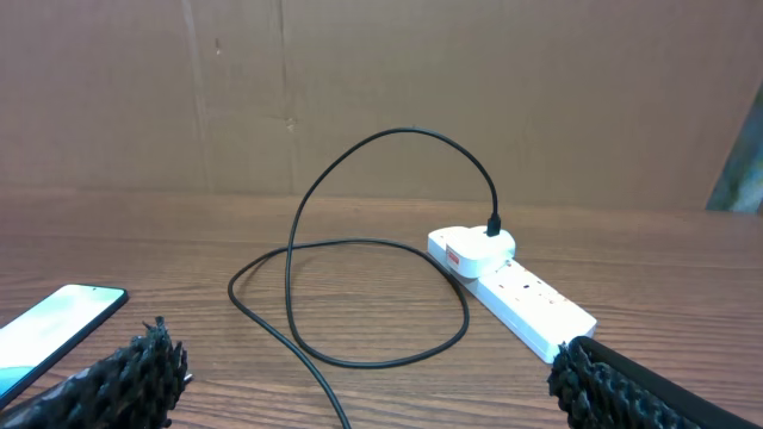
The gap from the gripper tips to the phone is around thirty-nine centimetres.
